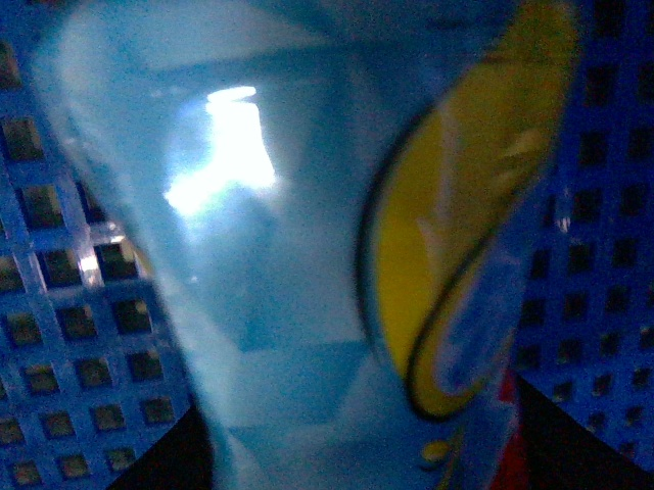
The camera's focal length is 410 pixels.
1. Are the camera and the point at (x=27, y=163) separated by more than 7.2 in? Return a boolean.
false
2. Looking from the camera, how much further away is the point at (x=585, y=390) than the point at (x=612, y=184)? In inches, please. Digits only.
0.8
3. distance camera the point at (x=576, y=439)
In inches, please. Digits only.
2.6
4. What's the as-the-crow-flies distance from the point at (x=27, y=163) to the point at (x=612, y=184)? In inches, please. Digits only.
5.3
5. Distance from camera to the point at (x=123, y=460): does it exceed 2 in? Return a boolean.
true
6. how far the point at (x=585, y=390) from the point at (x=123, y=460)
In inches, please. Digits only.
5.3
7. Camera-to-point at (x=71, y=303) range? In inches, please. Digits only.
3.8
8. Compute the depth of the point at (x=2, y=301) in camera coordinates. In inches, please. Digits only.
3.7
